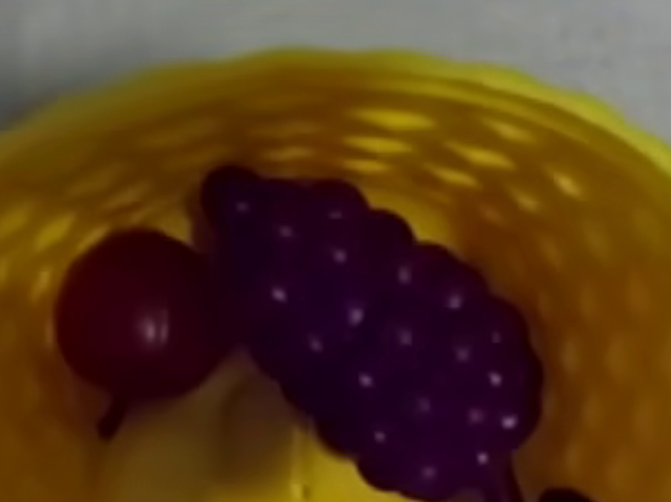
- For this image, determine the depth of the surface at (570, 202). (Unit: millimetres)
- The depth is 216 millimetres.
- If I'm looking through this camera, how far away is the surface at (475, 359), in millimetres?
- Around 250 millimetres.
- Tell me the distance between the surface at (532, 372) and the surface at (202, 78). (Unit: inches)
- ~5.4 inches
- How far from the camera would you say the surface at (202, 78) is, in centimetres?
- 18.3 centimetres.
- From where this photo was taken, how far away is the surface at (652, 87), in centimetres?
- 28.7 centimetres.
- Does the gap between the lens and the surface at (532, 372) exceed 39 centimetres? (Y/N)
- N
